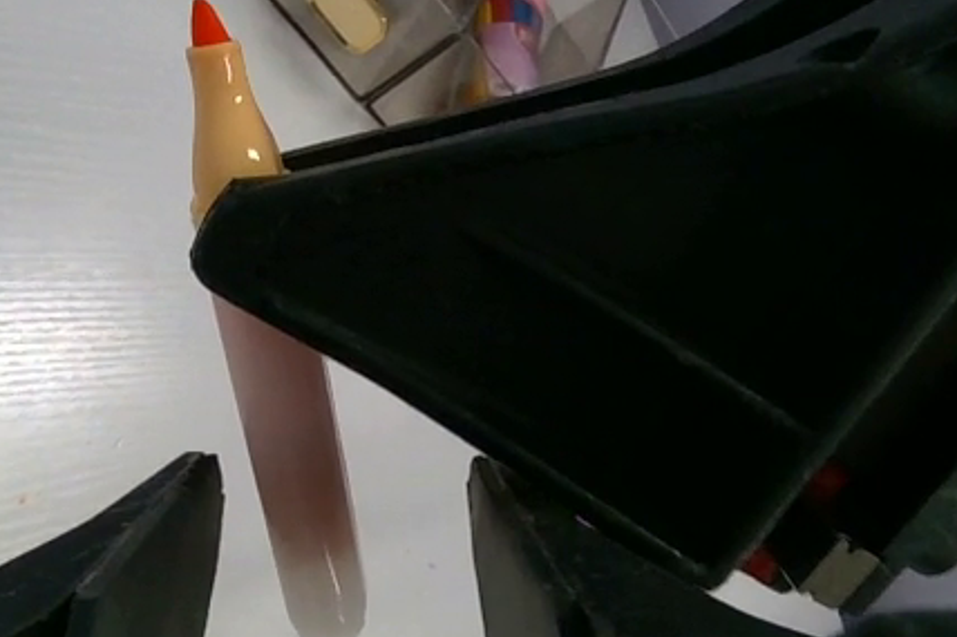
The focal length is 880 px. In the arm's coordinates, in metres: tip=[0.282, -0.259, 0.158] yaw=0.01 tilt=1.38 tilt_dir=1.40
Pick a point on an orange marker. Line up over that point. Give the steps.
Orange marker: pixel (278, 374)
Going straight down, the gripper lands at: (343, 469)
Offset right in the image ≈ -0.025 m
Offset up in the image ≈ 0.005 m
Image right, in the arm's axes = (cos(yaw), sin(yaw)) = (cos(0.01), sin(0.01)) = (1.000, 0.010)
Image up, in the arm's axes = (-sin(yaw), cos(yaw)) = (-0.010, 1.000)
Move = offset right · image right + offset up · image up = -0.025 · (1.000, 0.010) + 0.005 · (-0.010, 1.000) = (-0.025, 0.005) m
Goal = tip + move = (0.282, -0.259) + (-0.025, 0.005) = (0.257, -0.254) m
Length of the move = √((-0.025)² + 0.005²) = 0.025 m
Lined up before the move (within 0.02 m)? 0.025 ≥ 0.02, so no
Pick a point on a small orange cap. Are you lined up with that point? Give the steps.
Small orange cap: pixel (209, 32)
Going straight down, the gripper lands at: (343, 469)
Offset right in the image ≈ -0.050 m
Offset up in the image ≈ 0.042 m
Image right, in the arm's axes = (cos(yaw), sin(yaw)) = (cos(0.01), sin(0.01)) = (1.000, 0.010)
Image up, in the arm's axes = (-sin(yaw), cos(yaw)) = (-0.010, 1.000)
Move = offset right · image right + offset up · image up = -0.050 · (1.000, 0.010) + 0.042 · (-0.010, 1.000) = (-0.050, 0.042) m
Goal = tip + move = (0.282, -0.259) + (-0.050, 0.042) = (0.232, -0.217) m
Length of the move = √((-0.050)² + 0.042²) = 0.065 m
Lined up (within 0.02 m)? 0.065 ≥ 0.02, so no
